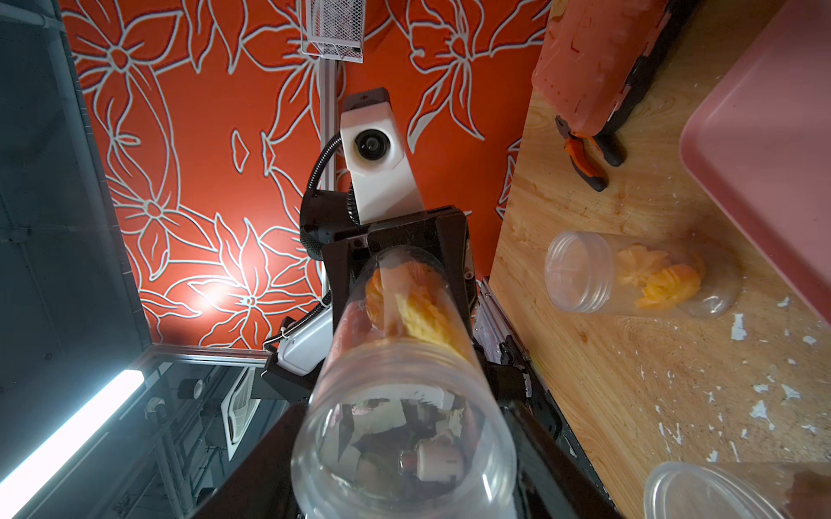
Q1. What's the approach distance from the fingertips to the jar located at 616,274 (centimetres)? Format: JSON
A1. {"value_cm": 12.5}

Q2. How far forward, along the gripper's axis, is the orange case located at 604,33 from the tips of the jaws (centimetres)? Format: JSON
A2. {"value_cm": 31.7}

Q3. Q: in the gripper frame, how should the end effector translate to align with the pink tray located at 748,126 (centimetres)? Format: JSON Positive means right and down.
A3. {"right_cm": 26.2, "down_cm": -6.9}

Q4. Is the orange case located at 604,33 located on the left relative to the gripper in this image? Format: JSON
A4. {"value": false}

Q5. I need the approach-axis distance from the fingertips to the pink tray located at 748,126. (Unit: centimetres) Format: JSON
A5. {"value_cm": 18.1}

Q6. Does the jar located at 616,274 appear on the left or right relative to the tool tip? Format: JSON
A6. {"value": "right"}

